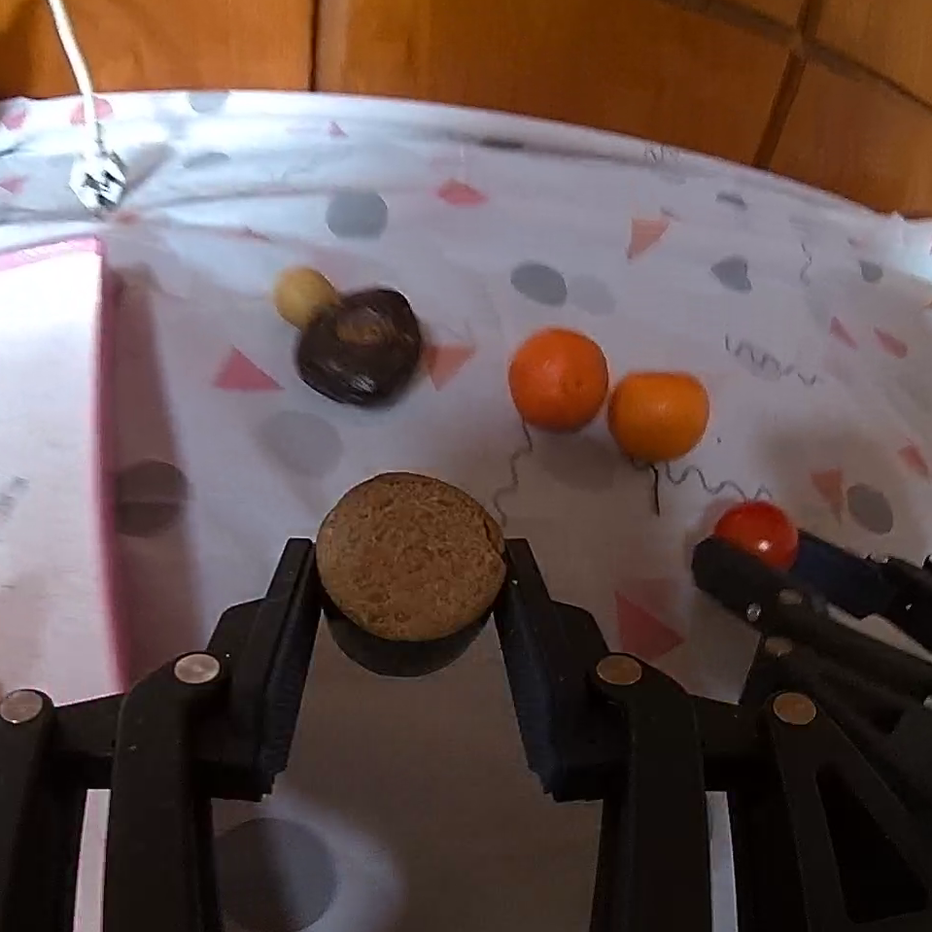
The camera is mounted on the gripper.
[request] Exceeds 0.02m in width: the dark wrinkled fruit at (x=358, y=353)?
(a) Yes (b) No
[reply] (a)
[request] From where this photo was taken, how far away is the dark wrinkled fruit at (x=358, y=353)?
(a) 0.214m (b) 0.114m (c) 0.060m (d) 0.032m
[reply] (a)
